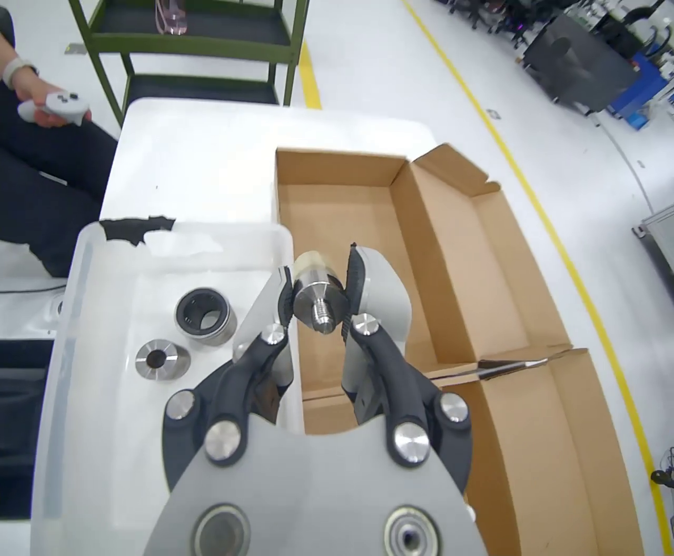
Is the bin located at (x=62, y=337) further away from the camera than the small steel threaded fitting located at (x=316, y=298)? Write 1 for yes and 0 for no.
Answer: 1
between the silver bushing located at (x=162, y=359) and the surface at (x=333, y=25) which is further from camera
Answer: the surface at (x=333, y=25)
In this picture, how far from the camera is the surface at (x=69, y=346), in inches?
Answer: 7.6 inches
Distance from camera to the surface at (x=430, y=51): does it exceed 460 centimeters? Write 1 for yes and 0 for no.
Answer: 0
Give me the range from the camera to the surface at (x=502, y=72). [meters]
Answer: 2.167 meters
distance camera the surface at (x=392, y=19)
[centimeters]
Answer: 205.5 centimeters
